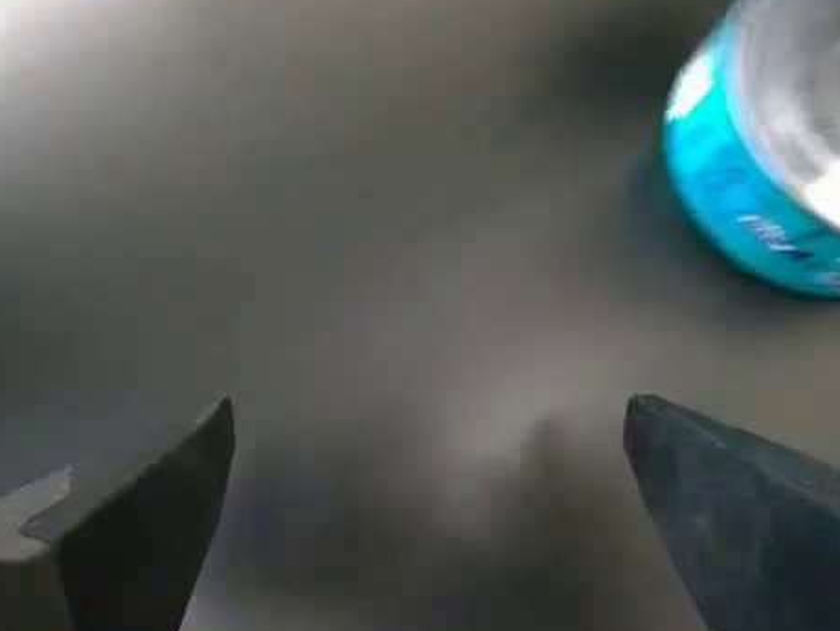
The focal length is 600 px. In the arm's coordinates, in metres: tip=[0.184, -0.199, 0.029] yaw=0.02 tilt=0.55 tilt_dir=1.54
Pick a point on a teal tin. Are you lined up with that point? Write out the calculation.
Teal tin: pixel (824, 144)
Where the gripper would land: (415, 422)
Error right in the image ≈ 0.084 m
Error up in the image ≈ 0.056 m
Image right, in the arm's axes = (cos(yaw), sin(yaw)) = (cos(0.02), sin(0.02)) = (1.000, 0.020)
Image up, in the arm's axes = (-sin(yaw), cos(yaw)) = (-0.020, 1.000)
Move = error right * image right + error up * image up = 0.084 * (1.000, 0.020) + 0.056 * (-0.020, 1.000) = (0.083, 0.058) m
New position = tip + move = (0.184, -0.199) + (0.083, 0.058) = (0.267, -0.141) m
Length of the move = sqrt(0.083^2 + 0.058^2) = 0.101 m
Lined up (within 0.02 m)? 0.101 >= 0.02, so no
